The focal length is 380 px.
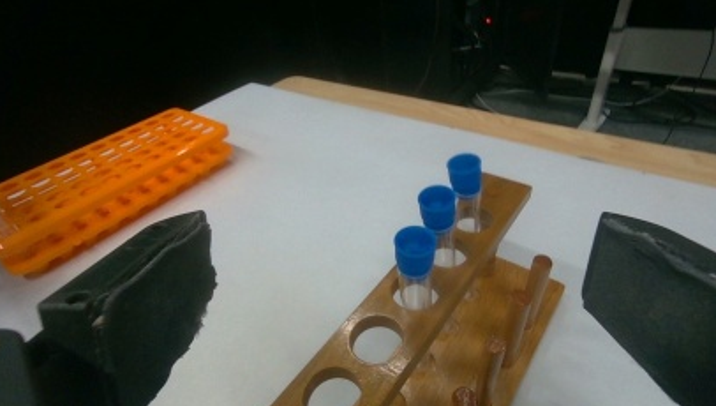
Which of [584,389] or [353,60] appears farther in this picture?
[353,60]

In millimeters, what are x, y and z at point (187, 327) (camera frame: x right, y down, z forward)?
(-35, 26, 78)

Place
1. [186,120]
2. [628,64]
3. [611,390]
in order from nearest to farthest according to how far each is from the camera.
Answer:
1. [611,390]
2. [186,120]
3. [628,64]

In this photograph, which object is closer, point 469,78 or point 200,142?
point 200,142

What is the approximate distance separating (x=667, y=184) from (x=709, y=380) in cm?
36.1

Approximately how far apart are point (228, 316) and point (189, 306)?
0.23 m

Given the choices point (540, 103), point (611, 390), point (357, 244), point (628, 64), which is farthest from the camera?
point (540, 103)

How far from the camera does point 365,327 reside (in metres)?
0.17

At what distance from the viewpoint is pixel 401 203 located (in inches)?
14.48

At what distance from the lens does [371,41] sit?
160.9 cm

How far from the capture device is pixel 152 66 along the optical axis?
3.449ft

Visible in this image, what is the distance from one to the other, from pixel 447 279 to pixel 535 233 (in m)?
0.17

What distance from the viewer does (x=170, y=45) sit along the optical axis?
1.08m

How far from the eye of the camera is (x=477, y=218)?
0.661 feet

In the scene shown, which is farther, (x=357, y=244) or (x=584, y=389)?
(x=357, y=244)

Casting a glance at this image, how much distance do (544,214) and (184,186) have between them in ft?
1.23

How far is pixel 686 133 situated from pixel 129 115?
194.8 centimetres

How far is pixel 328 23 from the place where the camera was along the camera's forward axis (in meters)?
1.64

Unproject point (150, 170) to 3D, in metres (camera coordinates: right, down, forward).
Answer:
(-0.210, -0.033, 0.386)

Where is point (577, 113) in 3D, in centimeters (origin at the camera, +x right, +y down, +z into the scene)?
(98.1, -39.8, 170.5)

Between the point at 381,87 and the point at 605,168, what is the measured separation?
143.2cm

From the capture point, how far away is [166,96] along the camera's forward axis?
3.651ft

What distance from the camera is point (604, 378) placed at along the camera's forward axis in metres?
0.22
